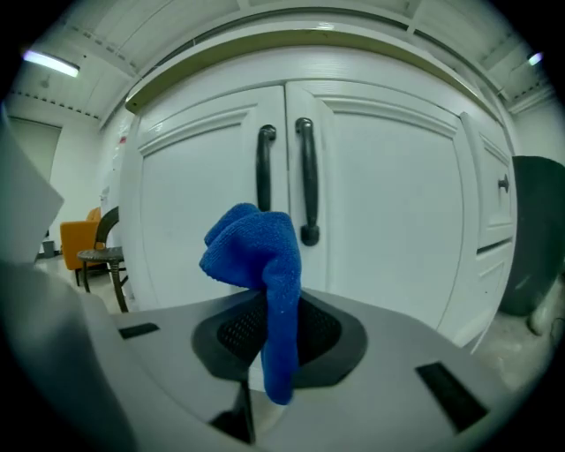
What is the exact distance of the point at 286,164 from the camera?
0.122 m

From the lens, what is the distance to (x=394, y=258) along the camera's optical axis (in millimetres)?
118

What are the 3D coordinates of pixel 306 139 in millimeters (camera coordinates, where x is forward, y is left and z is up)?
(112, -22, 78)

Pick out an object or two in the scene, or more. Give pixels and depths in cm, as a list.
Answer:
- blue cloth (256,256): 8.8 cm
- black handles (308,177): 11.2 cm

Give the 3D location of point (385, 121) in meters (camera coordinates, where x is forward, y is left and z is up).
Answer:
(0.106, -0.115, 0.115)

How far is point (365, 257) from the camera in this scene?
123 mm

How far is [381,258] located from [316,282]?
75 millimetres

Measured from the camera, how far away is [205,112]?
128mm

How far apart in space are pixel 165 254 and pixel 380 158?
0.991 feet

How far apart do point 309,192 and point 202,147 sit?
0.140 m

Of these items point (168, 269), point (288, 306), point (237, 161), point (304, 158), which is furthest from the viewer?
point (168, 269)

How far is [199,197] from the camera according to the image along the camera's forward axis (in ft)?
0.466

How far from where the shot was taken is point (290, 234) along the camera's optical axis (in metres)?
0.097

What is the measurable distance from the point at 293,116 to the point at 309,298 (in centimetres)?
16.6

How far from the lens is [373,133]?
11.0cm

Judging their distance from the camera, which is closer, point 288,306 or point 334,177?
point 288,306

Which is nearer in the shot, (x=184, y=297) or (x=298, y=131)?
(x=298, y=131)

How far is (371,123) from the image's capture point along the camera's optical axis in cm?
10.9
